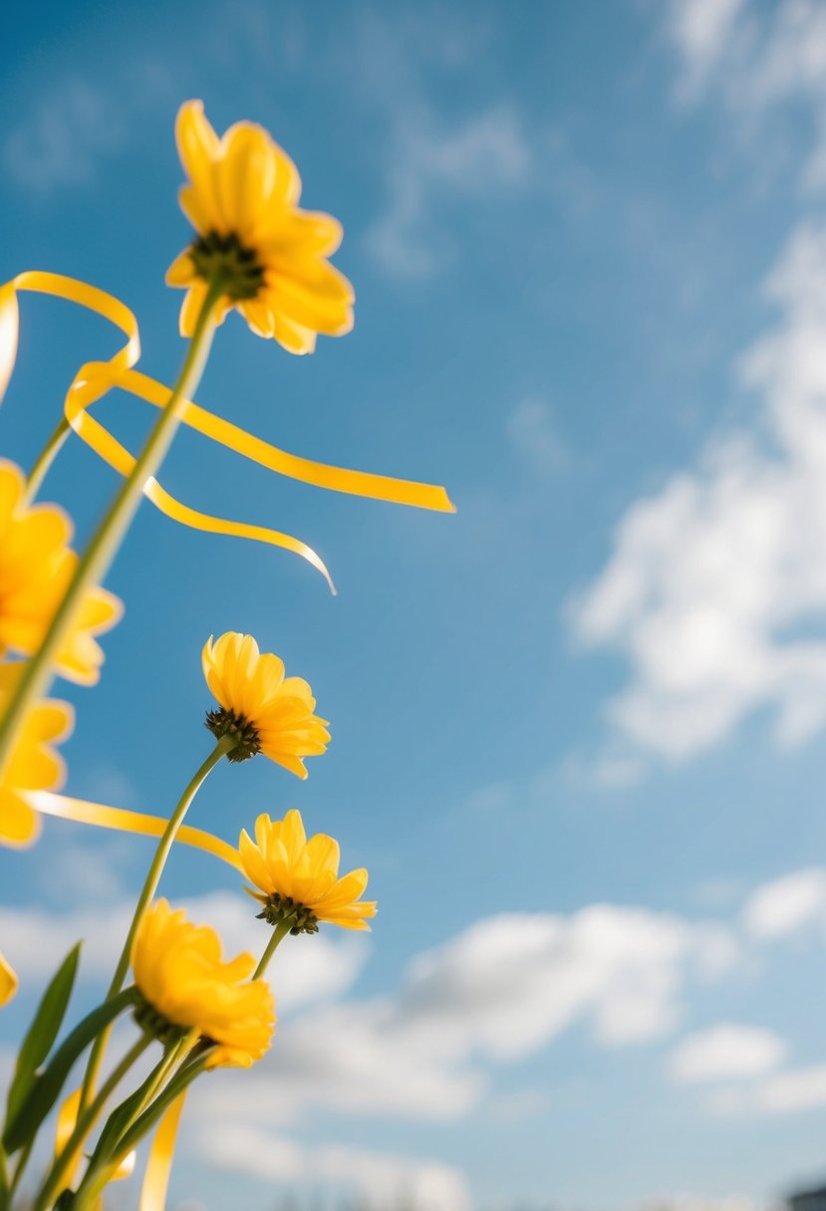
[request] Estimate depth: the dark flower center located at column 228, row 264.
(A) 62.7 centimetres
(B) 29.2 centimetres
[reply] (B) 29.2 centimetres
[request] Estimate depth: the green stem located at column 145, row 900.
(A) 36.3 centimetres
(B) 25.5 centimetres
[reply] (A) 36.3 centimetres
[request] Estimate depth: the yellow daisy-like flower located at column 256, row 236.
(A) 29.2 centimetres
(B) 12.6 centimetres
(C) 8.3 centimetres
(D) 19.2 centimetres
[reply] (A) 29.2 centimetres
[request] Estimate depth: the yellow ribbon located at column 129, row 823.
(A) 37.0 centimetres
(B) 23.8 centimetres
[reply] (A) 37.0 centimetres
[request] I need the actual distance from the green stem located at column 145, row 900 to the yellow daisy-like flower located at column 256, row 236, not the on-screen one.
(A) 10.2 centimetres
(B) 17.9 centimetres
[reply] (B) 17.9 centimetres
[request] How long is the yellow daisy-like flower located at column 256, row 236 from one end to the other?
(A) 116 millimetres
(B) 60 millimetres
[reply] (B) 60 millimetres
